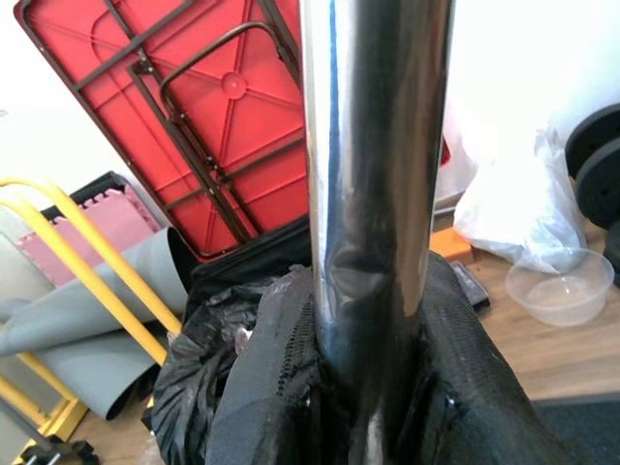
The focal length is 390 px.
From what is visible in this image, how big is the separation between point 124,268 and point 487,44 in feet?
3.667

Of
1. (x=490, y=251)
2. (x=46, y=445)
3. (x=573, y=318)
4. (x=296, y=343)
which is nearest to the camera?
(x=296, y=343)

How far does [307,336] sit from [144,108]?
121.8cm

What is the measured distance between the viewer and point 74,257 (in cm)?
105.0

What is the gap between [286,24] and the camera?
92.9 centimetres

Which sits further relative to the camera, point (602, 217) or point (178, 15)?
point (178, 15)

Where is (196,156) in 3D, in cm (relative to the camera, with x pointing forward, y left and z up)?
(111.3, 32.2, 20.4)

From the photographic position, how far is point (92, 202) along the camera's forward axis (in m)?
1.320

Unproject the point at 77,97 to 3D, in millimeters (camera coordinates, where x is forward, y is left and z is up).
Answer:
(1129, 668, 378)

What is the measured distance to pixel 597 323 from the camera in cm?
69.3

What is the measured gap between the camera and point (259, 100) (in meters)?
1.057

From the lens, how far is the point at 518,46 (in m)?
0.959

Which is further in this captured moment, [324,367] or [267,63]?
[267,63]

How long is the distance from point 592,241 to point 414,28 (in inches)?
37.50

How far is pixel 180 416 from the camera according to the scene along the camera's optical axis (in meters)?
0.697

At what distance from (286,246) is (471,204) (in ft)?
1.492

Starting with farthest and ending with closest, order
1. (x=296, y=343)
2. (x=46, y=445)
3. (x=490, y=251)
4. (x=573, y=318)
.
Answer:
1. (x=46, y=445)
2. (x=490, y=251)
3. (x=573, y=318)
4. (x=296, y=343)

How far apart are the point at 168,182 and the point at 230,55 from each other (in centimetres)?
44.4

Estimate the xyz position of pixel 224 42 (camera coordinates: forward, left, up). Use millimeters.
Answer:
(959, 210, 455)

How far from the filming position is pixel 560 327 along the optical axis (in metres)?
0.719

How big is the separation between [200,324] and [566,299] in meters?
0.758

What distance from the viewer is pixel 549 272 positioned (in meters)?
0.812
